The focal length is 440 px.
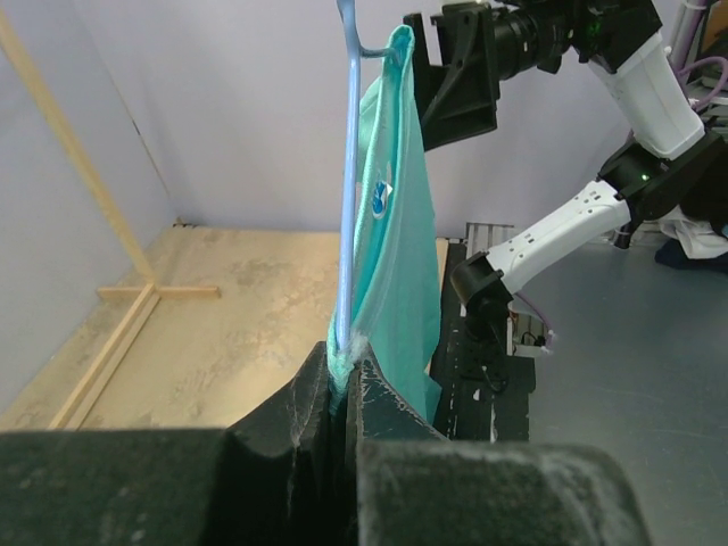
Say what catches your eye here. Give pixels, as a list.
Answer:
- teal t-shirt (404, 228)
- light-blue wire hanger (349, 171)

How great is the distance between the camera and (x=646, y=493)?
54.0 cm

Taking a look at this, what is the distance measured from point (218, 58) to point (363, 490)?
966mm

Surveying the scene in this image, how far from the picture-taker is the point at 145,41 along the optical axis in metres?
0.854

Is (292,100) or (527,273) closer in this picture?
(527,273)

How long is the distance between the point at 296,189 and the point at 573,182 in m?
0.582

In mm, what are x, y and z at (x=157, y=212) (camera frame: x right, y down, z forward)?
(-525, -160, 1087)

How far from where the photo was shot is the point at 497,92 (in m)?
0.398

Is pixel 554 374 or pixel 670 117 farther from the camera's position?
pixel 554 374

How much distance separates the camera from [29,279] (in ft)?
2.568

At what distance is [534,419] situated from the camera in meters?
0.626

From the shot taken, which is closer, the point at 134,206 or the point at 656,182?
the point at 656,182

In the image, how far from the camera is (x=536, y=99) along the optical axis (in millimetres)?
764

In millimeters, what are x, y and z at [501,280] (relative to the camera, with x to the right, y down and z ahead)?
(187, 5, 631)

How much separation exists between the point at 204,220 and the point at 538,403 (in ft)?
2.953

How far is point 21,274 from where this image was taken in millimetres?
769

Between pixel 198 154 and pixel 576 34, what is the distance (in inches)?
32.74

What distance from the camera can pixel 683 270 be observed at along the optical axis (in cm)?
80.3
